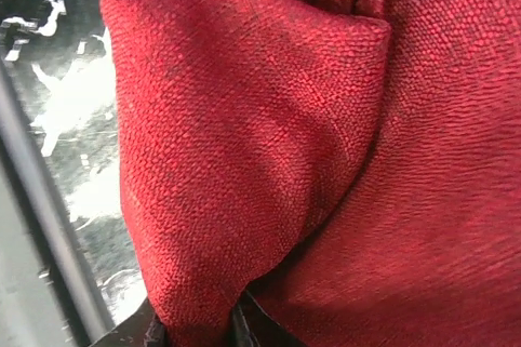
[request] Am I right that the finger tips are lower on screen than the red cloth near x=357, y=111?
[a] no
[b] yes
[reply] b
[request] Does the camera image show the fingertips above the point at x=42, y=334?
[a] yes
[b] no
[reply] a
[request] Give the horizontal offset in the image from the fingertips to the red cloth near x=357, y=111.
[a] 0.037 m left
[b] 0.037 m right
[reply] b
